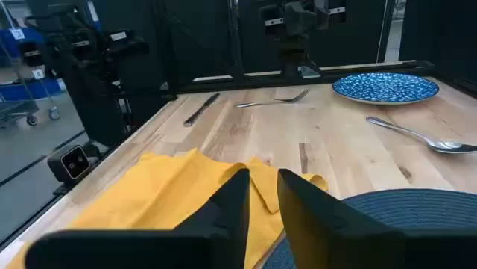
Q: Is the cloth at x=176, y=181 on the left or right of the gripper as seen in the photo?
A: Left
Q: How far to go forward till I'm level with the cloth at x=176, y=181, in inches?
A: 8.2 in
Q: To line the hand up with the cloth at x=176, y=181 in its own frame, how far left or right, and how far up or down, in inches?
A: Left: 4.1 in, down: 5.1 in
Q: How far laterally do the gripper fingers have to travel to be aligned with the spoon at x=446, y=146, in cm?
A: Right: 28.4 cm
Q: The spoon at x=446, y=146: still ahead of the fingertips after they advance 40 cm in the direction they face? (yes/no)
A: No
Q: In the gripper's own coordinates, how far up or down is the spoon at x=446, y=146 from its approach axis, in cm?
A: Down: 7.8 cm
